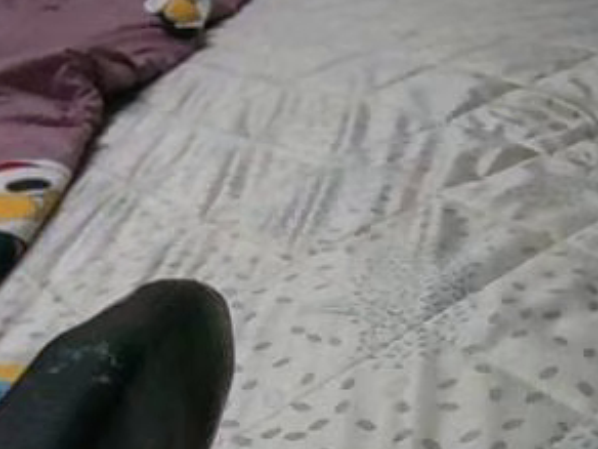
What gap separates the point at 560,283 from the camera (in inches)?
15.19

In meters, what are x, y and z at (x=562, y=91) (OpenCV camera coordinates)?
(0.199, -0.101, 0.617)

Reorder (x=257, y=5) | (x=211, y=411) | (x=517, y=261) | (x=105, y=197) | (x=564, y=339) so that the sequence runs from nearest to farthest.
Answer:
(x=211, y=411)
(x=564, y=339)
(x=517, y=261)
(x=105, y=197)
(x=257, y=5)

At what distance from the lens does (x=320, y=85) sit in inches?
28.36

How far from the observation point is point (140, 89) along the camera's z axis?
79.5 centimetres

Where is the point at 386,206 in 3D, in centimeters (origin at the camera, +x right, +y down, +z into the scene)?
(5.2, -1.0, 49.6)

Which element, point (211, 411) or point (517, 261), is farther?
point (517, 261)

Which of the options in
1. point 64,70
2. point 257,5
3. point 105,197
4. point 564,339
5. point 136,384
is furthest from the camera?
point 257,5

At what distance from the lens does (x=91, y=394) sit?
7.2cm

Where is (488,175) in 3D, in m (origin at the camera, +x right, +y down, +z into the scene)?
(0.117, -0.030, 0.508)

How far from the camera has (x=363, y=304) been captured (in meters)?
0.41

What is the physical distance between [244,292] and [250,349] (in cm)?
5.4

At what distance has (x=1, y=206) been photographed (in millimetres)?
556

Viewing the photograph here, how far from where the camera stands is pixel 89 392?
0.07 meters

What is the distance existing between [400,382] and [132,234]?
0.24 metres

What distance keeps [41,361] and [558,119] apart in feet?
1.77

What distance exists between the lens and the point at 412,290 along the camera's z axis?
40.7 centimetres

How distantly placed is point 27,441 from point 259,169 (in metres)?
0.52

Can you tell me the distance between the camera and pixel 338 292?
420 millimetres

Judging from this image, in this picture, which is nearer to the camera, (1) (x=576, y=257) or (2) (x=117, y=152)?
(1) (x=576, y=257)

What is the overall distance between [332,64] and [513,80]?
182mm

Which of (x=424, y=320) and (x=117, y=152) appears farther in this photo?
(x=117, y=152)

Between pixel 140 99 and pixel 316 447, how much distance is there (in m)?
0.51
